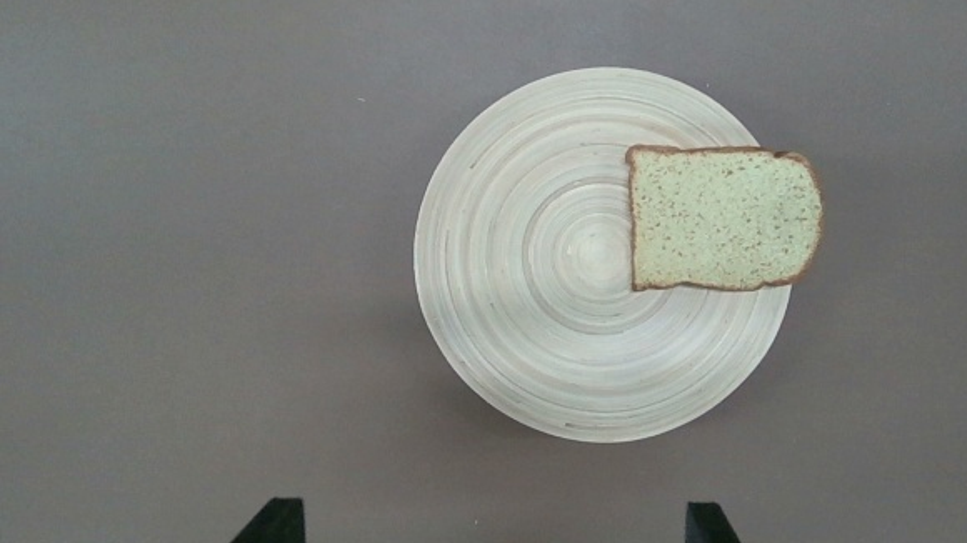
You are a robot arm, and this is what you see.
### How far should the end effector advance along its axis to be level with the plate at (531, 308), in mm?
379 mm

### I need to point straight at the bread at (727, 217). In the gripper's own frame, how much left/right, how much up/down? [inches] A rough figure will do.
right: 6 in, up: 3 in

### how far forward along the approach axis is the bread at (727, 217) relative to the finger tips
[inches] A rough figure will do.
13 in

